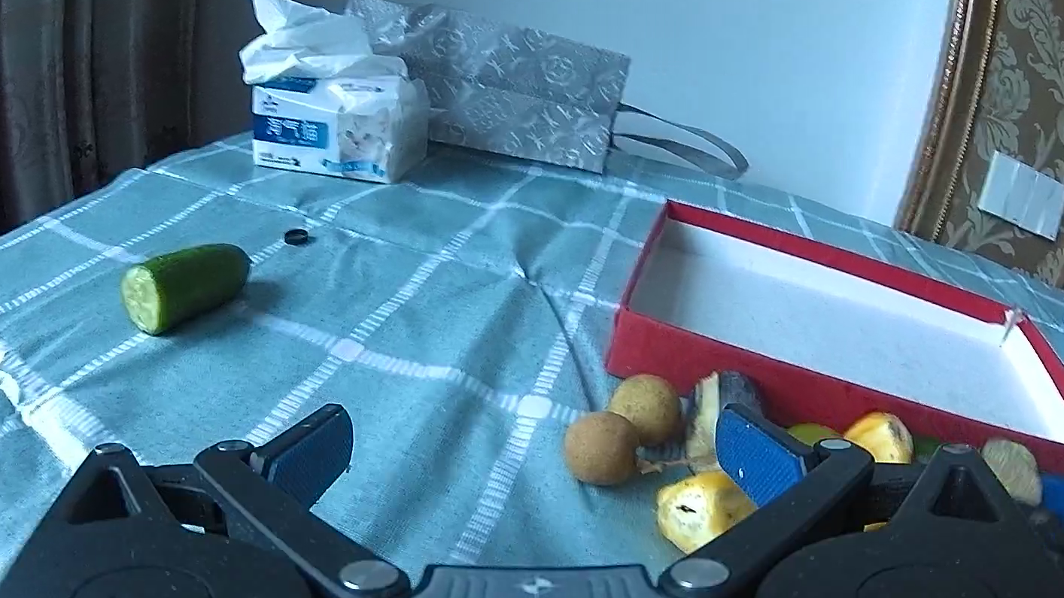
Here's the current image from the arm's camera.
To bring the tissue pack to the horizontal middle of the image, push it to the right.
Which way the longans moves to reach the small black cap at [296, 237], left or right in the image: left.
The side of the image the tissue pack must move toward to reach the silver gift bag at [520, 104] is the right.
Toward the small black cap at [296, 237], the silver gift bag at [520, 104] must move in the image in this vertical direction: down.
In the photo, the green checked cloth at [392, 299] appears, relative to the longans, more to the left.
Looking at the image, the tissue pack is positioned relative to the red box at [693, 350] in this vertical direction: up.
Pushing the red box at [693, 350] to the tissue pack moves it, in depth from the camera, farther
